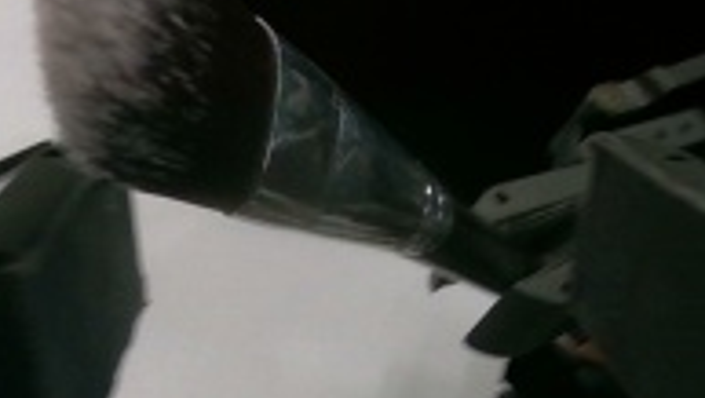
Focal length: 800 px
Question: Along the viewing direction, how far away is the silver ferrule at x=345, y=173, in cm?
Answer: 8.4 centimetres

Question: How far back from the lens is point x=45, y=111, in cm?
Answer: 32.5 centimetres

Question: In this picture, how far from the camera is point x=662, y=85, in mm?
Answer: 214 millimetres

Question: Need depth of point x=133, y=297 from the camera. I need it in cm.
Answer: 10.1 centimetres

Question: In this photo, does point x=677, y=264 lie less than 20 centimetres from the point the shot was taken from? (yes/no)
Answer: Yes

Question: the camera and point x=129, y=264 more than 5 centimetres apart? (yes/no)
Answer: Yes

